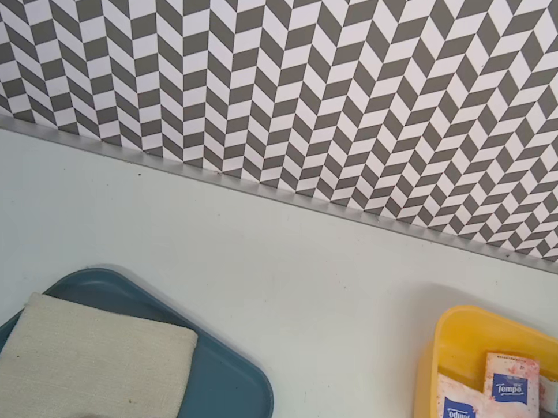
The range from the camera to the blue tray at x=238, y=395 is 36.3 centimetres.
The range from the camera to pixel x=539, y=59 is 35.2 centimetres.
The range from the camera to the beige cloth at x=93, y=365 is 34.5 centimetres.
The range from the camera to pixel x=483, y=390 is 37.2 centimetres.
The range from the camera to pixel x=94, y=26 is 39.9 centimetres.
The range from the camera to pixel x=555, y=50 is 34.4 centimetres.
